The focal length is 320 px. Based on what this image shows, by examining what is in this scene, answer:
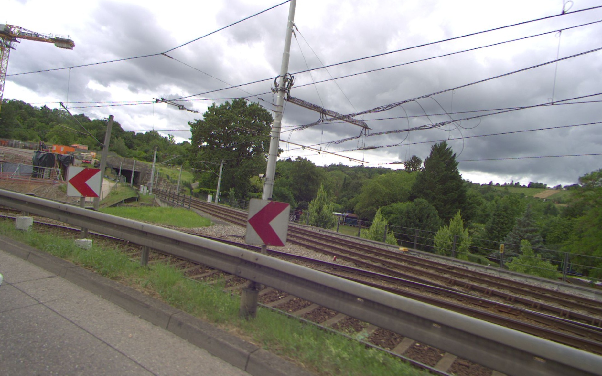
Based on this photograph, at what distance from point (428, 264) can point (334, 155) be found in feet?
23.0

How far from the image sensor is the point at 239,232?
55.3 feet

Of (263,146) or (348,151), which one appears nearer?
(348,151)

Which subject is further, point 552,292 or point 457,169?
point 457,169

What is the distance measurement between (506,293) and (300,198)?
58.5 metres

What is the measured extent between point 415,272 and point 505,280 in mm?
3596

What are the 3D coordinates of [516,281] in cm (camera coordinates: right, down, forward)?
(796, 333, 1168)

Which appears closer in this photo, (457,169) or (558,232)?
(457,169)

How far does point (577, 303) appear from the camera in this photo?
904 cm

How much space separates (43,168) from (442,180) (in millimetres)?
72746

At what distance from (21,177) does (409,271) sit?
6121cm

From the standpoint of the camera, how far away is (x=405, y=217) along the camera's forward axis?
53.0m

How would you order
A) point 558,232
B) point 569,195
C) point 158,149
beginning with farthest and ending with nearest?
point 558,232 → point 158,149 → point 569,195

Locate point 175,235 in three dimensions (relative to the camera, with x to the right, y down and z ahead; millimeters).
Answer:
(-5788, 2085, 14667)

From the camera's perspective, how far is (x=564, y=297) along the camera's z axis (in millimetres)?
10480

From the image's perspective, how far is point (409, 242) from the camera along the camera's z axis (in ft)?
182

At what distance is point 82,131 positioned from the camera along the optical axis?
1748 centimetres

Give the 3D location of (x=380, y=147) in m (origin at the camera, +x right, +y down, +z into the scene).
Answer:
(3.22, -1.59, 13.03)

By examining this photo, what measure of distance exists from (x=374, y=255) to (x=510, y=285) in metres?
5.71

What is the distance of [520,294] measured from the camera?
1012cm

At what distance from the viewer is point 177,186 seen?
2996 inches

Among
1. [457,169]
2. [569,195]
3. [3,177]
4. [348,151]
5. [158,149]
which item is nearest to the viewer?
[348,151]

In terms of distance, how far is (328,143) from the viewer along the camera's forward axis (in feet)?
70.8
